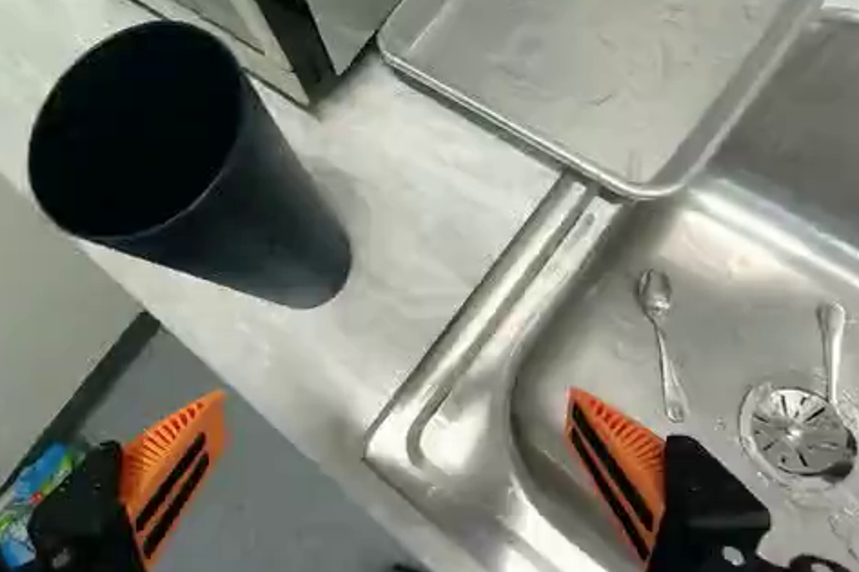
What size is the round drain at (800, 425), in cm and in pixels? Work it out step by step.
Actual size ≈ 8.7 cm
Endpoints: (794, 476), (805, 389)
Size in the image = √((805 − 794)² + (476 − 389)²) = 88 px
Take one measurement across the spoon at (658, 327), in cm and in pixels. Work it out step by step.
Actual size ≈ 16.2 cm
Endpoints: (651, 269), (672, 422)
Size in the image = √((672 − 651)² + (422 − 269)²) = 154 px
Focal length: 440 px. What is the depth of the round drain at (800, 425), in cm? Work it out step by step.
Depth = focal length × actual size / size in the image = 440 × 8.7 / 88 = 43.5 cm
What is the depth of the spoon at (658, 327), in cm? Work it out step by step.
Depth = focal length × actual size / size in the image = 440 × 16.2 / 154 = 46.3 cm
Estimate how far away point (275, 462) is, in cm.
119.6
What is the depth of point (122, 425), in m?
1.306
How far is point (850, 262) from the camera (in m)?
0.424
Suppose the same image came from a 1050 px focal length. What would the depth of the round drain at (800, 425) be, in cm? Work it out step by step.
Depth = focal length × actual size / size in the image = 1050 × 8.7 / 88 = 103.8 cm
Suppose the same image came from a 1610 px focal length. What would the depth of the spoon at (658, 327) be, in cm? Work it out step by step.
Depth = focal length × actual size / size in the image = 1610 × 16.2 / 154 = 169.4 cm
